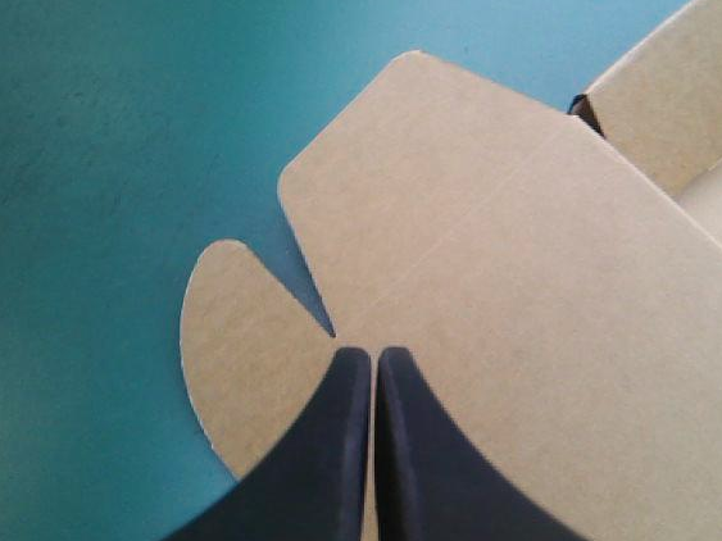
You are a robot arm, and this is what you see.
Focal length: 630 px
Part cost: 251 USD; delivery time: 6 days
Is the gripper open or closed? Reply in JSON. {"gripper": "closed"}
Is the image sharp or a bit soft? The image looks a bit soft, with little fine detail.
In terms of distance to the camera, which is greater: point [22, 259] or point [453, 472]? Point [22, 259] lies farther out.
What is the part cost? 251 USD
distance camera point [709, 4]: Its depth is about 13.6 in.
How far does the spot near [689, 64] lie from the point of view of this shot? About 14.0 in.
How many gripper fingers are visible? Two gripper fingers are visible.
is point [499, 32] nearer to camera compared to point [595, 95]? No.
